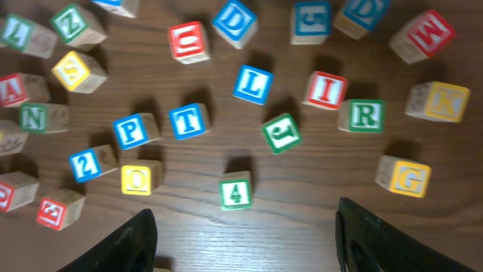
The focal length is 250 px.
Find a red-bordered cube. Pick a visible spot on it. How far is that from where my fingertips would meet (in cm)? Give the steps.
Where the fingertips would meet: pixel (238, 224), depth ≈ 9.5 cm
Red-bordered cube: pixel (327, 85), depth ≈ 22.1 cm
Ahead = object depth - fingertip depth = 22.1 - 9.5 = 12.6 cm
Right of the fingertips ≈ 8.1 cm
Down from the fingertips ≈ -7.9 cm
Total distance = sqrt(ahead^2 + right^2 + down^2) = sqrt(12.6^2 + 8.1^2 + (-7.9)^2) = 16.9 cm
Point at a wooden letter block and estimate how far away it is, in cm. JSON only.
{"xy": [63, 204], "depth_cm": 25.8}
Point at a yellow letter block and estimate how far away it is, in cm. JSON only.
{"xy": [141, 171], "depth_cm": 24.6}
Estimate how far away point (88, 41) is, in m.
0.256
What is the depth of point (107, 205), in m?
0.286
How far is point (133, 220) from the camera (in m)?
0.082
